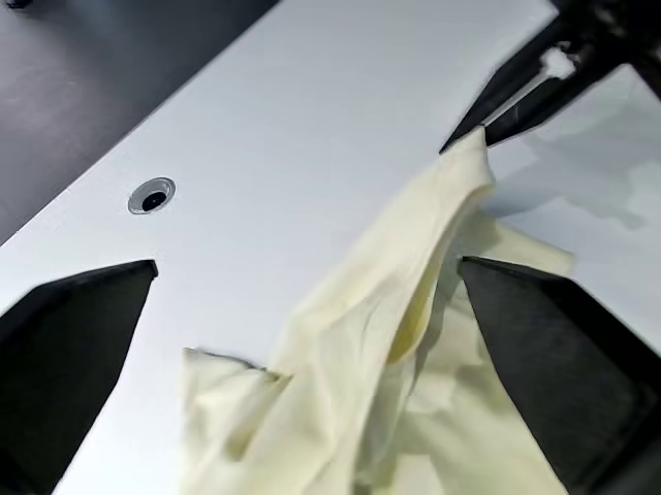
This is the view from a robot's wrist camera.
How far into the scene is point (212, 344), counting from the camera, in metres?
approximately 0.266 m
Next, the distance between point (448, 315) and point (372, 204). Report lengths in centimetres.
approximately 13.3 cm
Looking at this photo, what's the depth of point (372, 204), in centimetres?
approximately 30.9 cm
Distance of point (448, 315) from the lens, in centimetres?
approximately 22.8 cm
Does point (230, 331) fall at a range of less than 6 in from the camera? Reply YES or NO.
NO
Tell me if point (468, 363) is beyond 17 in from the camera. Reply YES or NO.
NO
